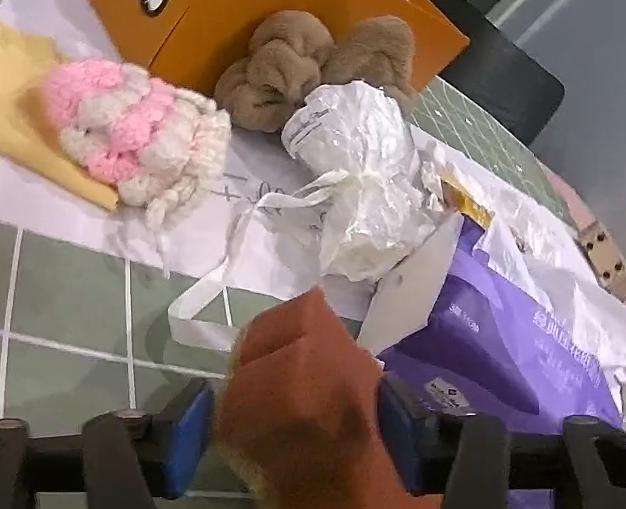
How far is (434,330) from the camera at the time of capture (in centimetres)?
21.3

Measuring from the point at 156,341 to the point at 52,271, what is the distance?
0.156 feet

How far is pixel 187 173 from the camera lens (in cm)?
23.3

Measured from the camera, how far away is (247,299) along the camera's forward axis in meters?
0.25

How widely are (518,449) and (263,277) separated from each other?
187mm

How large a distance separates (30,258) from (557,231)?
696 mm

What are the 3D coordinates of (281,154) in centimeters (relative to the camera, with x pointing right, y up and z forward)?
(-2.0, 6.3, 35.1)

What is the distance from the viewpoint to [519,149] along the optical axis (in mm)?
870

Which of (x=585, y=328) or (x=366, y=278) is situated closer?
(x=585, y=328)

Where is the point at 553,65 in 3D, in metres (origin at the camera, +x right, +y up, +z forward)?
(0.576, 0.452, 1.205)

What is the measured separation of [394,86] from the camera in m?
0.34

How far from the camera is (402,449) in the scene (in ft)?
0.37

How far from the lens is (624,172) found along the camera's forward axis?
99.1 centimetres

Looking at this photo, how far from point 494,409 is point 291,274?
12.1 cm

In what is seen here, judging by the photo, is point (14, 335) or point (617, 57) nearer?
point (14, 335)

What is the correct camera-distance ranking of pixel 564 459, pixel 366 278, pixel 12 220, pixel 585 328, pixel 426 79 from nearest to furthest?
pixel 564 459, pixel 12 220, pixel 585 328, pixel 366 278, pixel 426 79

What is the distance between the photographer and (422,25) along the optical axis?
409 mm

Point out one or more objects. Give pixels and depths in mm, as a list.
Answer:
- crumpled white plastic bag (359, 160): 300 mm
- brown plush (291, 70): 296 mm
- rust-brown soft block (314, 401): 134 mm
- purple pack (509, 355): 219 mm
